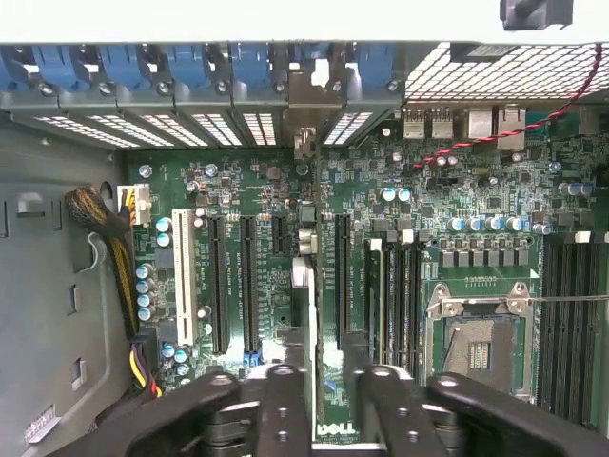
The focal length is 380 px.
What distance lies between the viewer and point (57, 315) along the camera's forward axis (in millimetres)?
174

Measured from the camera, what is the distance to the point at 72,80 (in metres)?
0.122

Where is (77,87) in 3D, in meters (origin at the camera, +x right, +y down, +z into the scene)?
(-0.077, -0.050, 0.127)

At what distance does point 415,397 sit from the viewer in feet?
0.310

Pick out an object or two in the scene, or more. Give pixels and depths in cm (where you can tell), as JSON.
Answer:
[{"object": "gpu", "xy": [306, 352]}, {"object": "bare CPU socket", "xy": [476, 339], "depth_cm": 25.6}]

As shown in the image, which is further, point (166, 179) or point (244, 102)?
point (166, 179)

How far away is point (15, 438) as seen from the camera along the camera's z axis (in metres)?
0.146

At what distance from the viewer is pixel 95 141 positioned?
195 millimetres

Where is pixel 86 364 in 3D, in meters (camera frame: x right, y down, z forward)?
(-0.116, 0.070, 0.197)

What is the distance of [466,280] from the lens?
253 mm

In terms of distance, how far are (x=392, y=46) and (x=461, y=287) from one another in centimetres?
18.5

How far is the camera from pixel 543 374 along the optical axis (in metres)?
0.261

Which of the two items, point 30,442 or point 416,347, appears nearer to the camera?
point 30,442

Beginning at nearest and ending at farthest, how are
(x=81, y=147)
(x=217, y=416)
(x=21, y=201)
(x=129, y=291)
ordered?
(x=217, y=416) → (x=21, y=201) → (x=81, y=147) → (x=129, y=291)

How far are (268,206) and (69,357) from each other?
0.448ft

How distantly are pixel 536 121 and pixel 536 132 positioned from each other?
0.044 feet

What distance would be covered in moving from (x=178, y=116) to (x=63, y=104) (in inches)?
1.54

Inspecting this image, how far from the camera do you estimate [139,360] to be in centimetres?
21.7
